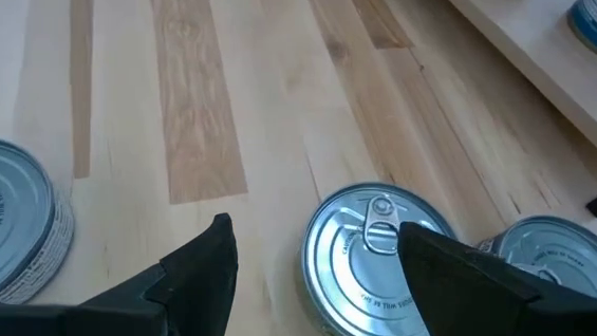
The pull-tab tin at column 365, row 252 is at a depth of 17.1cm.
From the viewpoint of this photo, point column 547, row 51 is 25.8cm away.
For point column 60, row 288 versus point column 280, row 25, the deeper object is point column 280, row 25.
